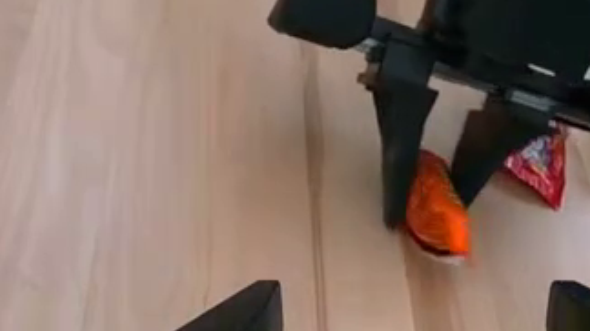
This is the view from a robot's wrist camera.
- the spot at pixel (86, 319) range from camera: 23.3 centimeters
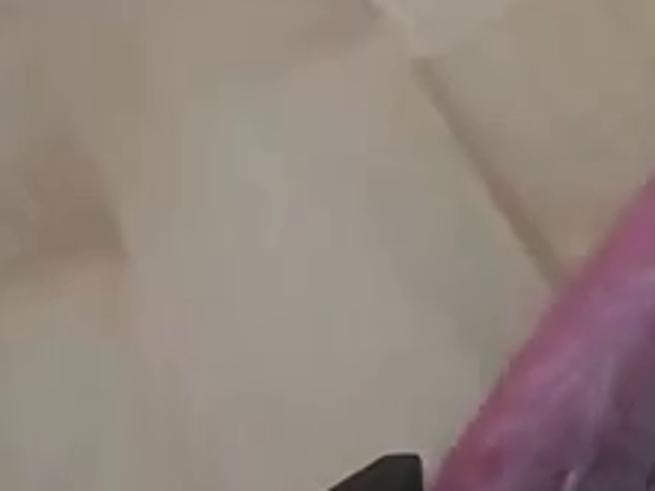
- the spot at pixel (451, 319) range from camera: 12.5 centimeters
